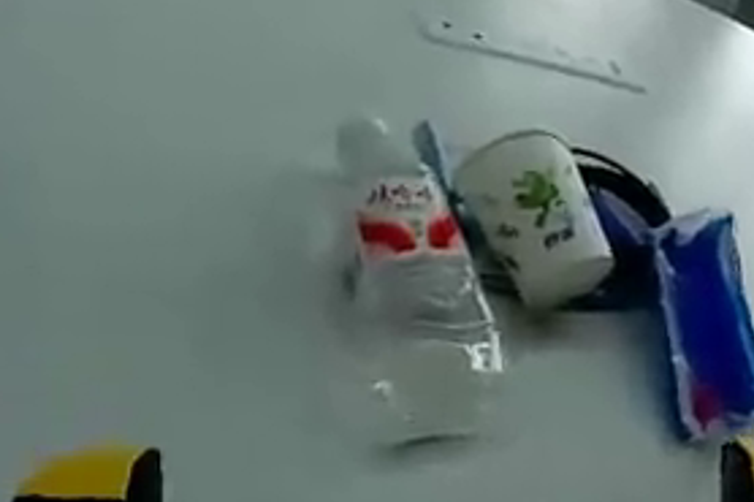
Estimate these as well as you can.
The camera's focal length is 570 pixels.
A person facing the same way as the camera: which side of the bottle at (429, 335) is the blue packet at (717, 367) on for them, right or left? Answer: Right
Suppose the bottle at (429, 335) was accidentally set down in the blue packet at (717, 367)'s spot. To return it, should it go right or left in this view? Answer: Left
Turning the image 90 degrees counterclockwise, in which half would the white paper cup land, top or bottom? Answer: Top
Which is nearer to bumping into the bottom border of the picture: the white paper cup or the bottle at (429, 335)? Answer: The bottle
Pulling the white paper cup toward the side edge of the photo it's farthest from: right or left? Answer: Left
